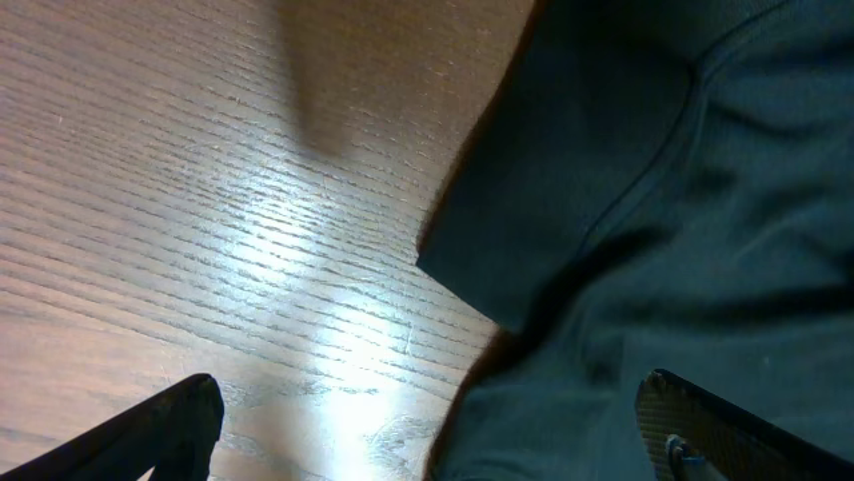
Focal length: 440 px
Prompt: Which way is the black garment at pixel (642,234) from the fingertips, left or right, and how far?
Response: 9.4 cm to the right

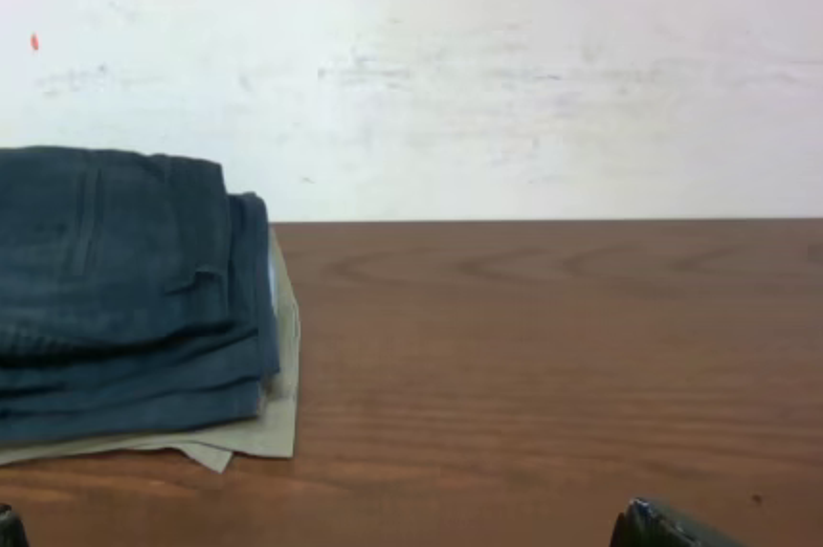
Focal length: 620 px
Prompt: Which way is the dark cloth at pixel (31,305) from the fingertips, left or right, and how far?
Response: 15.5 cm to the left

